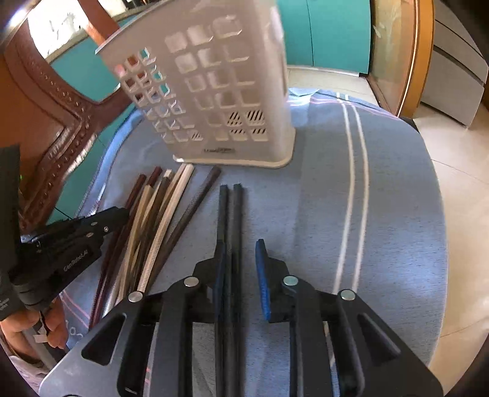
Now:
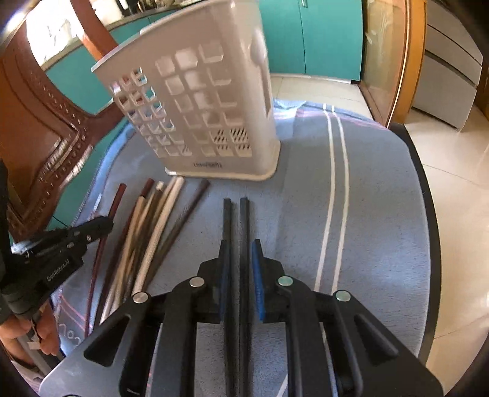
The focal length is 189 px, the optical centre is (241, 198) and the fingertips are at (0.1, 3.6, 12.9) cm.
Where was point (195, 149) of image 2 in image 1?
[207, 133]
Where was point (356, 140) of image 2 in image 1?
[372, 129]
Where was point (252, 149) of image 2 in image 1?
[269, 133]
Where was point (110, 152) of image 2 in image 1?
[114, 141]
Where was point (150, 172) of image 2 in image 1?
[157, 161]
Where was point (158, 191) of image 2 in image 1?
[165, 179]
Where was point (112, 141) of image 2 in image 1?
[117, 129]
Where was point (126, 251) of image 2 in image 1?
[130, 244]
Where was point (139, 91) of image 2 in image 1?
[146, 72]
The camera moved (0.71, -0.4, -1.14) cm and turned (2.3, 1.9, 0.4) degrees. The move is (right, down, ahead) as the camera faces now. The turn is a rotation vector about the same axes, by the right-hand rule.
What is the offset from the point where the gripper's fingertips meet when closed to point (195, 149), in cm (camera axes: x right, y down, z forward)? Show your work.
Match in image 1: (207, 133)
Lens distortion: small
Corrected for the turn = (207, 133) rotated by (-2.3, -1.9, -0.4) degrees = (201, 141)
Disparity in y = 141 - 149 = -8 px, too small to triangulate
Depth ≈ 16.7 cm
Right of the camera ≈ -4.3 cm
Down from the camera ≈ -4.5 cm
From the fingertips = (right, down, depth) - fingertips = (-4.3, -4.5, 16.7) - (0.1, 3.6, 12.9) = (-4.4, -8.1, 3.8) cm
Between the fingers? no
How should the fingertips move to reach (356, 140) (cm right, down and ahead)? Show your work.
Match in image 1: (372, 129)
Lens distortion: too large to triangulate
Depth ≈ 16.9 cm
Right of the camera ≈ 12.3 cm
Down from the camera ≈ -6.2 cm
From the fingertips = (right, down, depth) - fingertips = (12.3, -6.2, 16.9) - (0.1, 3.6, 12.9) = (12.2, -9.8, 4.0) cm
Between the fingers? no
